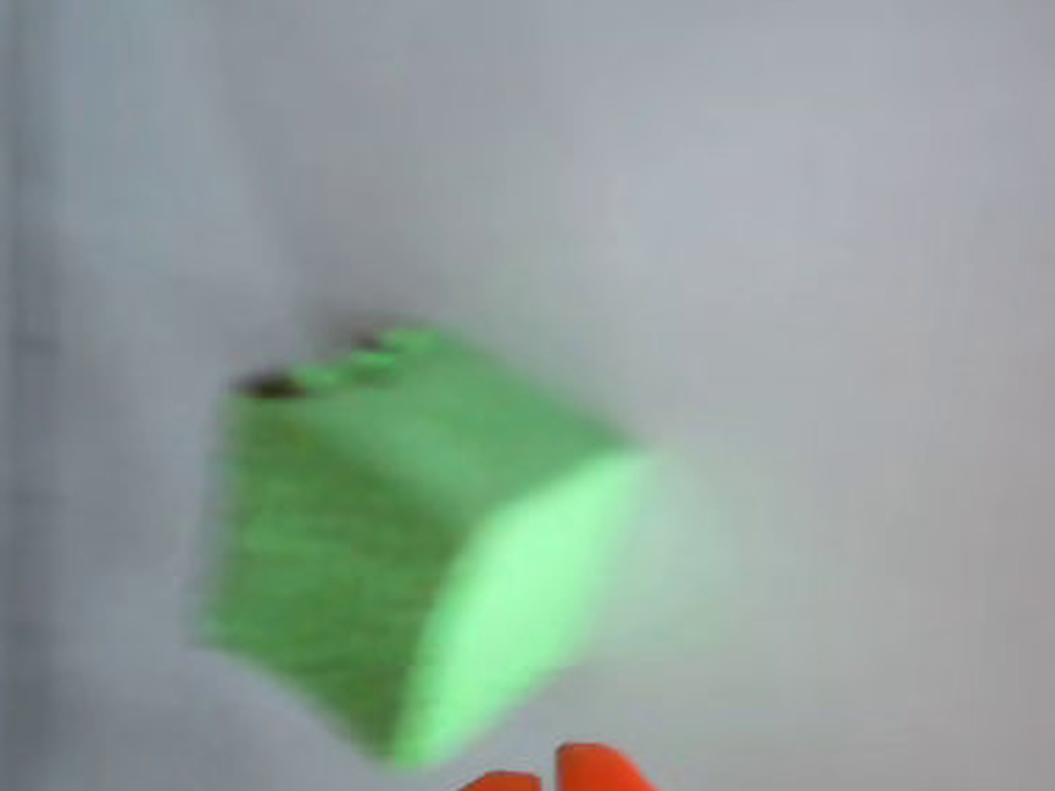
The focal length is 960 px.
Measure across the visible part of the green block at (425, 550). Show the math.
Physical size ≈ 4.7 cm
Edge pixels: (231, 436), (584, 644)
Size in the image = √((584 − 231)² + (644 − 436)²) = 410 px
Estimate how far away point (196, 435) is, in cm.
14.2
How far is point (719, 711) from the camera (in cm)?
10.4
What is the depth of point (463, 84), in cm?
10.5
